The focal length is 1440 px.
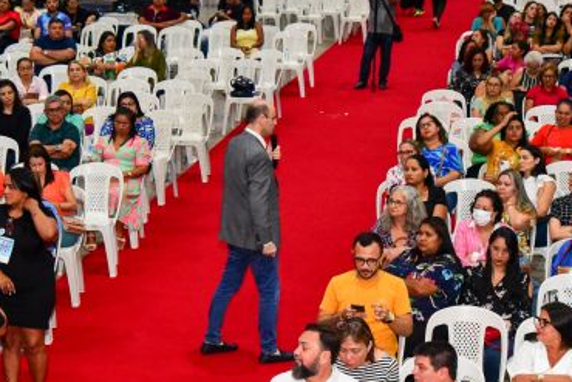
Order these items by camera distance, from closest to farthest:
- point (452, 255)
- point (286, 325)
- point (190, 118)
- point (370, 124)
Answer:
point (452, 255) → point (286, 325) → point (190, 118) → point (370, 124)

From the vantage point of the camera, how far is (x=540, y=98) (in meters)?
10.7

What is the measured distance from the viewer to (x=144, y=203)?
386 inches

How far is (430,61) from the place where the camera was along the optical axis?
15335 millimetres

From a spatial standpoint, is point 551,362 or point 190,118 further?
point 190,118

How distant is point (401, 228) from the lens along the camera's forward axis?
7.26m

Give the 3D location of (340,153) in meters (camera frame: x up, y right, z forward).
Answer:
(0.30, 0.45, 11.82)

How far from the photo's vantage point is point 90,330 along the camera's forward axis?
814cm

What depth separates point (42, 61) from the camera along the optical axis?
12470 millimetres

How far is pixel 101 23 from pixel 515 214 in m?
6.96

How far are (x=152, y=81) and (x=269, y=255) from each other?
4740 mm

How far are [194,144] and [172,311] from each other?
2.71 meters

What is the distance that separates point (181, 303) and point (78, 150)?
153 cm

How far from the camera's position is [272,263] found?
294 inches

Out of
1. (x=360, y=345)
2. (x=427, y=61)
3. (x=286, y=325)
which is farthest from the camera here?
(x=427, y=61)

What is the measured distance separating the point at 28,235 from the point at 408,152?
7.92ft

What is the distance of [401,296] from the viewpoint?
6453mm

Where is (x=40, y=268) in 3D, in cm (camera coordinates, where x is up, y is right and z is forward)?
(-37, -116, 681)

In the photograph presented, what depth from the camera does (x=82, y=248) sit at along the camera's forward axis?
9.21 meters

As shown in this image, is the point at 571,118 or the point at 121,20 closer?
the point at 571,118

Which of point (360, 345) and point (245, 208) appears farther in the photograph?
point (245, 208)

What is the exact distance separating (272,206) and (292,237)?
2.38 meters

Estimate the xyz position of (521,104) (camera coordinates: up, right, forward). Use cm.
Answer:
(64, 174, 1068)
